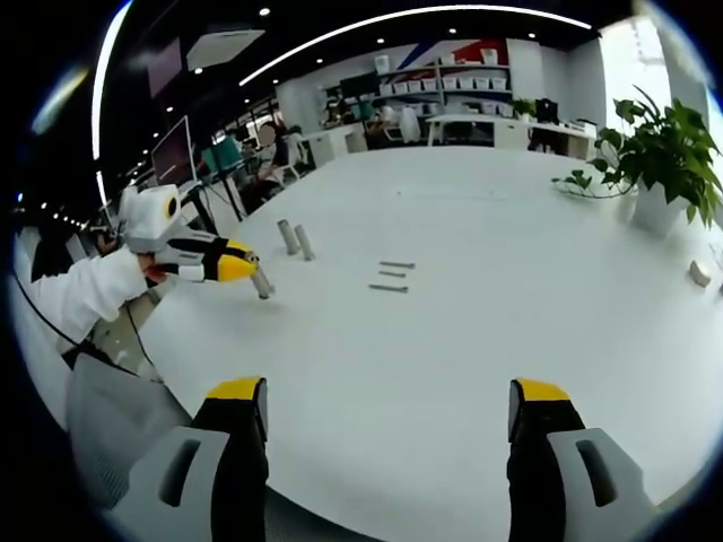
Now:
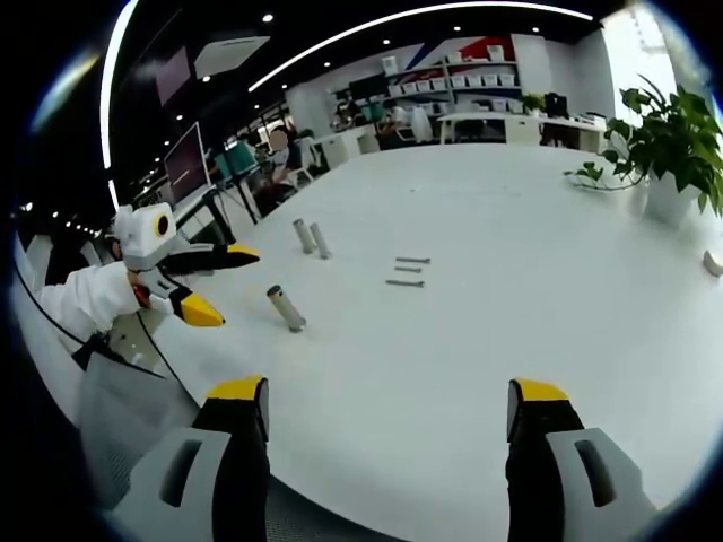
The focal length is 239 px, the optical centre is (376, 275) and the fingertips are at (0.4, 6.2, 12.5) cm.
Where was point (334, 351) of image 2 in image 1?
[322, 355]
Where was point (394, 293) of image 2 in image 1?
[379, 297]
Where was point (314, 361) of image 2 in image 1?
[303, 365]
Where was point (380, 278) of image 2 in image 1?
[364, 282]
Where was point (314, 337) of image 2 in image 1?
[302, 339]
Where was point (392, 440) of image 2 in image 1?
[382, 445]
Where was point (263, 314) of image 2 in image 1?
[251, 315]
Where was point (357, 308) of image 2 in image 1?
[343, 312]
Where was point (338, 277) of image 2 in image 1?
[323, 279]
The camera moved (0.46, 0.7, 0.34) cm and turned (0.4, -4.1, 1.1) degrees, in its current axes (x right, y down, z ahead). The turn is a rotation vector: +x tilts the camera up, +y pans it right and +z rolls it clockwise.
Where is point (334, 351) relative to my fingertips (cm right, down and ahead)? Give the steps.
Match in image 1: (322, 355)
Lens distortion: small
With the camera's turn undone = (322, 355) rotated by (-0.4, 4.1, -1.1) degrees = (341, 357)
Shift in x = 341 − 334 = 7 px, too small to triangulate
Depth by eye ≈ 25.0 cm
Right of the camera ≈ -4.6 cm
Down from the camera ≈ 8.4 cm
From the fingertips = (right, down, depth) − fingertips = (-4.6, 8.4, 25.0) − (0.4, 6.2, 12.5) = (-5.0, 2.2, 12.5) cm
Would the fingertips close on that exact spot? no
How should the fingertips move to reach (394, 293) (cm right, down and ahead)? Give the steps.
Match in image 1: (379, 297)
Lens distortion: small
With the camera's turn undone = (379, 297) rotated by (-0.4, 4.1, -1.1) degrees = (397, 299)
Shift in y = 299 − 293 = 6 px, too small to triangulate
Depth by eye ≈ 29.6 cm
Right of the camera = (x − centre x) × depth / focal length = (394 − 376) × 29.6 / 239 = 2.2 cm
Down from the camera = (y − centre y) × depth / focal length = (293 − 275) × 29.6 / 239 = 2.2 cm
From the fingertips = (right, down, depth) − fingertips = (2.2, 2.2, 29.6) − (0.4, 6.2, 12.5) = (1.8, -4.0, 17.1) cm
Would the fingertips close on that exact spot? no
